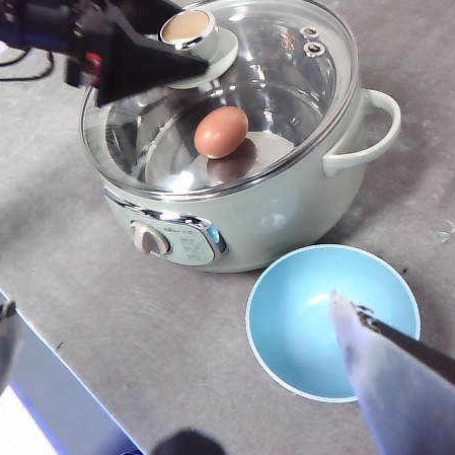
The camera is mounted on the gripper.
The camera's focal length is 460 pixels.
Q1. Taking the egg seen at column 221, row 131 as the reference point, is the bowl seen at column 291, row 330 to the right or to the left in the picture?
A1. Right.

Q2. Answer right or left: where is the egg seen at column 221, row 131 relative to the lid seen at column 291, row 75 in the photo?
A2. Left.

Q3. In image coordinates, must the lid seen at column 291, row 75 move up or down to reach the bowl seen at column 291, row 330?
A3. Down.

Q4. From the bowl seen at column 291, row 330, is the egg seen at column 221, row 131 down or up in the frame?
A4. Up.

